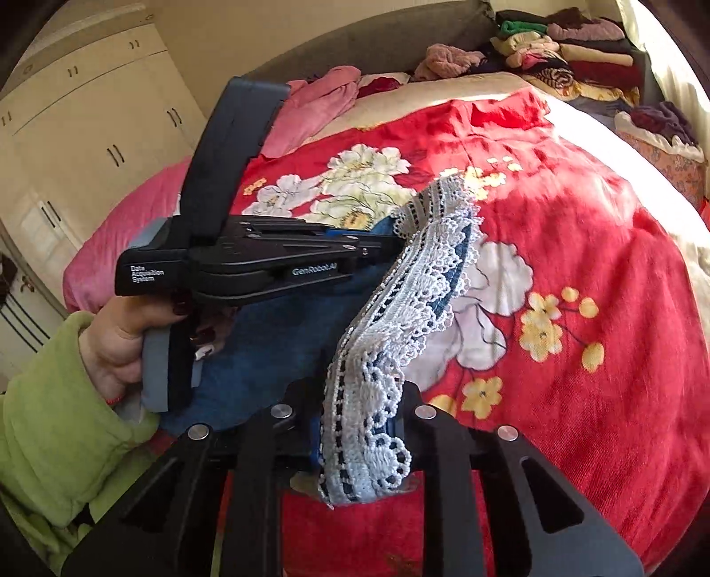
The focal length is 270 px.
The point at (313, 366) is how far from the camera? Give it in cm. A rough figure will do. Somewhere near 17 centimeters.
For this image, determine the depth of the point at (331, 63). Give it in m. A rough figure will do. The point at (331, 63) sits about 1.48 meters away.
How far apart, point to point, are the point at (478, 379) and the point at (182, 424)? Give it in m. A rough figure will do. Looks like 0.23 meters.
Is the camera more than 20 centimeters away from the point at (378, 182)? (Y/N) Y
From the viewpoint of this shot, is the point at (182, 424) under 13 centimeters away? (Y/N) N
